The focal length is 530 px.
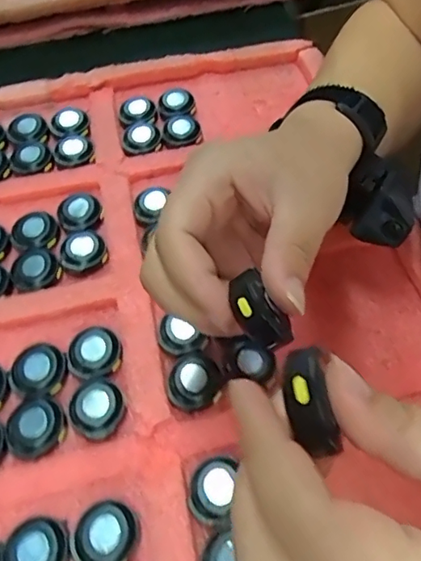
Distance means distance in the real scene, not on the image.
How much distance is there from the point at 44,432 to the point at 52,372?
0.03 metres

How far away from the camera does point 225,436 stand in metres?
0.29

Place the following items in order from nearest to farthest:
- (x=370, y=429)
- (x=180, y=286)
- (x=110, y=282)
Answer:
(x=370, y=429) → (x=180, y=286) → (x=110, y=282)

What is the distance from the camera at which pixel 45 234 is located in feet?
1.15

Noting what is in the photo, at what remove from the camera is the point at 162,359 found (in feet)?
1.02

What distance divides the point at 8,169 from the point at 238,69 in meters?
0.21

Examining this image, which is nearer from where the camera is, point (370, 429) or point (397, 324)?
point (370, 429)

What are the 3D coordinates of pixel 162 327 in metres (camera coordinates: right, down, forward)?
(-0.028, 0.026, 0.317)

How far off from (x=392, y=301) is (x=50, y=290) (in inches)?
8.30

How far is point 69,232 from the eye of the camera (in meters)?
0.35

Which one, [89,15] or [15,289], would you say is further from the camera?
[89,15]

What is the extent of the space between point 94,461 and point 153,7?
403mm

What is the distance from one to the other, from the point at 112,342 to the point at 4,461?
7.8 cm

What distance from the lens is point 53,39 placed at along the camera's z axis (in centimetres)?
48.8

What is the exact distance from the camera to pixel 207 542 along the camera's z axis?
26.9cm

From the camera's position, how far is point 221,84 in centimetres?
43.2

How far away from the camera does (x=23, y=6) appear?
0.45 metres

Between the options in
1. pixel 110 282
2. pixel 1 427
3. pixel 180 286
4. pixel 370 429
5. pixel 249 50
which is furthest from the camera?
pixel 249 50

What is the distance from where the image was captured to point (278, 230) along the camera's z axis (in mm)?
210

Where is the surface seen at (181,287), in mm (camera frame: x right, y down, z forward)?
(-11, 2, 210)

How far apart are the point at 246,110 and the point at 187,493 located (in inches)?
11.10

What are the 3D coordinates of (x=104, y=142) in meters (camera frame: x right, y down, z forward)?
(-0.080, -0.104, 0.391)
